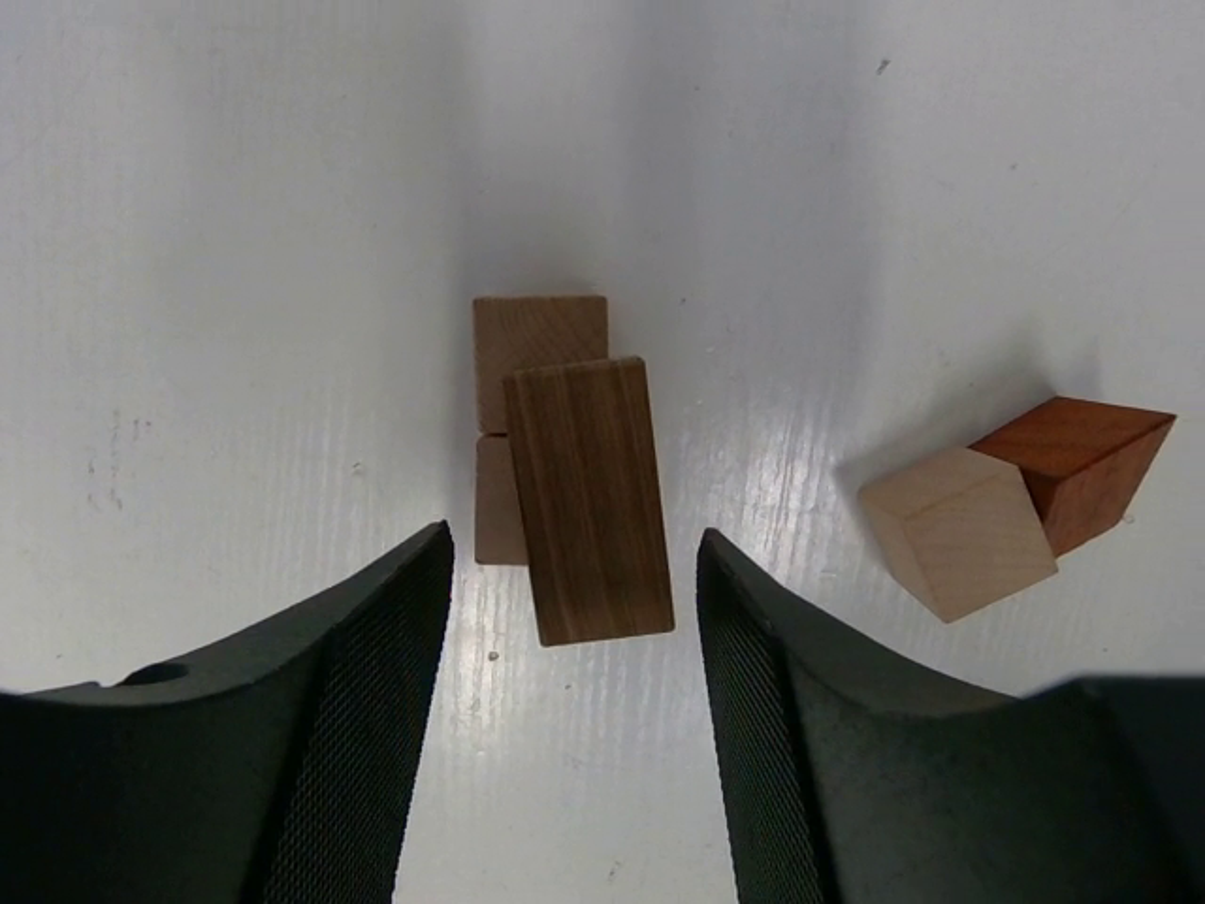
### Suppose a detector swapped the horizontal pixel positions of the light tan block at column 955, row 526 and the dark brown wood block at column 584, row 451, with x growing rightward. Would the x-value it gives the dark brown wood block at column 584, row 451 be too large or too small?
too large

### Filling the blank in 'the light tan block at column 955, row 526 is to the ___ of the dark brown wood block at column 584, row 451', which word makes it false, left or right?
left

